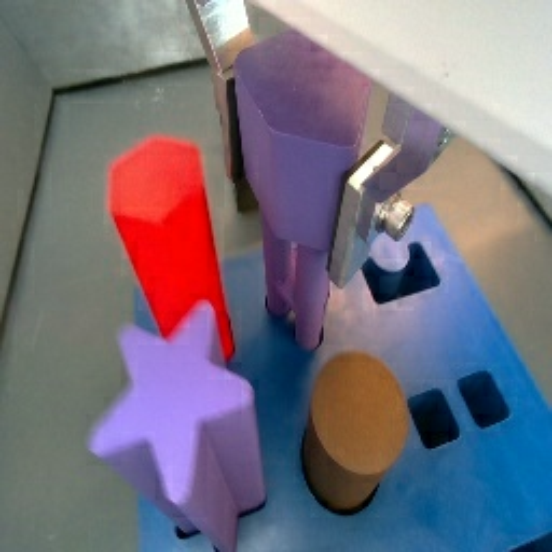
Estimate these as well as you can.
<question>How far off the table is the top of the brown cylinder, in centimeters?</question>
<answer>10.1 cm</answer>
